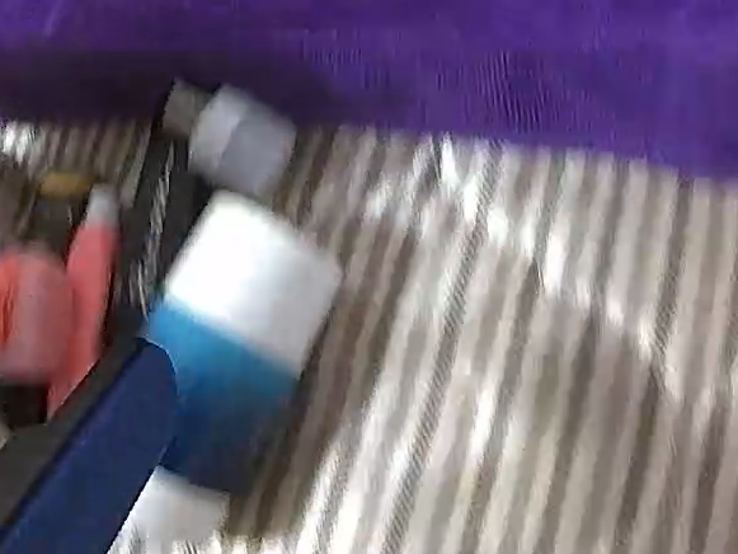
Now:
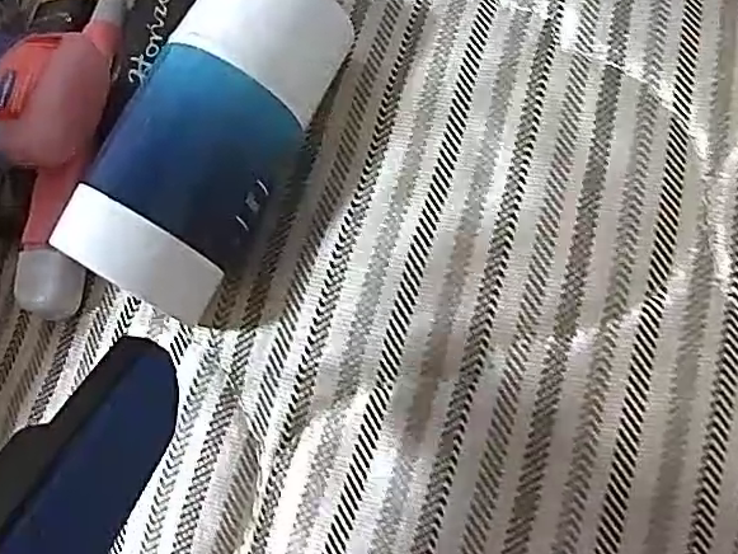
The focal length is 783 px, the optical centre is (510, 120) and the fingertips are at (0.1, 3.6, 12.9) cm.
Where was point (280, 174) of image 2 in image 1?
[280, 404]
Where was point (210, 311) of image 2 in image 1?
[219, 523]
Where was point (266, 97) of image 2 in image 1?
[262, 349]
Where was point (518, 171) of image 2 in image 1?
[501, 412]
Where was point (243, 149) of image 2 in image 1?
[243, 406]
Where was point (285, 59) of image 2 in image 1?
[278, 313]
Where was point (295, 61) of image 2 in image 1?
[288, 314]
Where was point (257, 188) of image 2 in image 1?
[258, 435]
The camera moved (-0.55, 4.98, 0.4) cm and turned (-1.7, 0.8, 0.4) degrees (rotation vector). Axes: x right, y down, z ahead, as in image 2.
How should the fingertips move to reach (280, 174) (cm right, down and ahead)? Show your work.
In image 1: (280, 404)
Lens distortion: too large to triangulate
Estimated depth ≈ 15.9 cm
Right of the camera = (x - centre x) * depth / focal length = (280 - 510) * 15.9 / 783 = -4.7 cm
Down from the camera = (y - centre y) * depth / focal length = (174 - 120) * 15.9 / 783 = 1.1 cm
Offset = (right, down, depth) - fingertips = (-4.7, 1.1, 15.9) - (0.1, 3.6, 12.9) = (-4.8, -2.5, 3.0) cm
Between the fingers? no
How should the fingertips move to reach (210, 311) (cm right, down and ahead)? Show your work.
In image 1: (219, 523)
Lens distortion: too large to triangulate
Estimated depth ≈ 15.7 cm
Right of the camera ≈ -6.5 cm
Down from the camera ≈ 4.1 cm
Offset = (right, down, depth) - fingertips = (-6.5, 4.1, 15.7) - (0.1, 3.6, 12.9) = (-6.6, 0.5, 2.8) cm
Between the fingers? no
